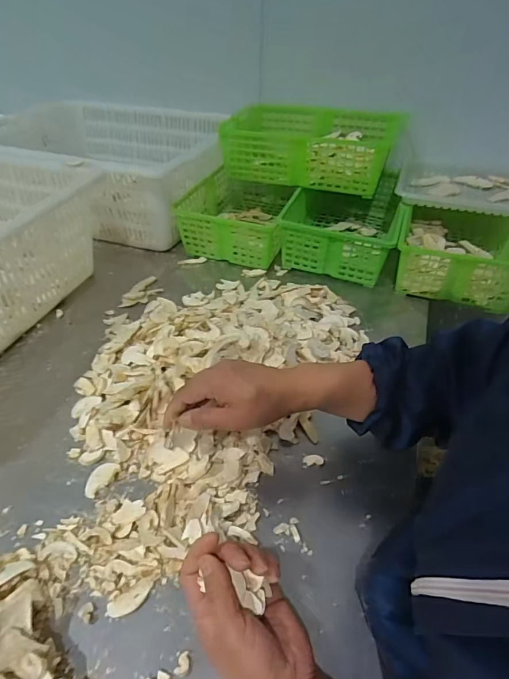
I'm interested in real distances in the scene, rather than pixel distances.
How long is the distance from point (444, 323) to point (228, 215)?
64.2 centimetres

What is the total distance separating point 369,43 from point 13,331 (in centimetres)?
74.7

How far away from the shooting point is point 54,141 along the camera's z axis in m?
1.170

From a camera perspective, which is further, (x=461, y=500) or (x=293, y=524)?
(x=293, y=524)

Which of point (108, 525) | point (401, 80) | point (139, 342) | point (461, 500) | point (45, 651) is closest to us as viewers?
point (461, 500)

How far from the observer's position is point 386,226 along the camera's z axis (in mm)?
927

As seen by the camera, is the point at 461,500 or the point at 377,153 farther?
the point at 377,153

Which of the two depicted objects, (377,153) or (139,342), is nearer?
(139,342)

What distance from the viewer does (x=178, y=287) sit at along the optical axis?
76.2cm

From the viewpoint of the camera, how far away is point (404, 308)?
0.728 m

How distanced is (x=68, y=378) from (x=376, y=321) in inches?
19.67

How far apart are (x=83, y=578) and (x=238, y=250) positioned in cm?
58.9

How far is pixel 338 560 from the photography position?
418 millimetres

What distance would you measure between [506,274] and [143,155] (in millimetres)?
938

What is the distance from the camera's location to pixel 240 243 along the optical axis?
78.5 centimetres

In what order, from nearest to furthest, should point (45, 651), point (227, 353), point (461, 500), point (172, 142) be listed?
point (461, 500)
point (45, 651)
point (227, 353)
point (172, 142)

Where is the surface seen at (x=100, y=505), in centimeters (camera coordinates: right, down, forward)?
(-17.3, 18.7, 45.7)

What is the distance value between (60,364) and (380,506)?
1.595 feet

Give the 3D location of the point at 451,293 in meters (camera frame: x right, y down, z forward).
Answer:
(0.340, -0.080, 0.705)

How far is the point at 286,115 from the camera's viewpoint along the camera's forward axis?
950 millimetres

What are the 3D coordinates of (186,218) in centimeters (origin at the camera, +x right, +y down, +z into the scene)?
(-13.1, -23.4, 78.5)

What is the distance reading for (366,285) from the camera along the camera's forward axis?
76.8cm

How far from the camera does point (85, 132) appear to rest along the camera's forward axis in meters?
1.141
